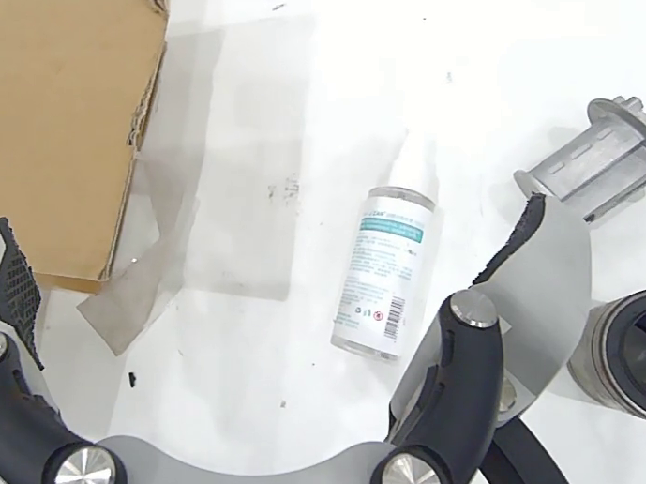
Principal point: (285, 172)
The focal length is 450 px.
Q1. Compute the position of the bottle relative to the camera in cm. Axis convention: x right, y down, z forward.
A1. (6.1, 6.5, 24.1)

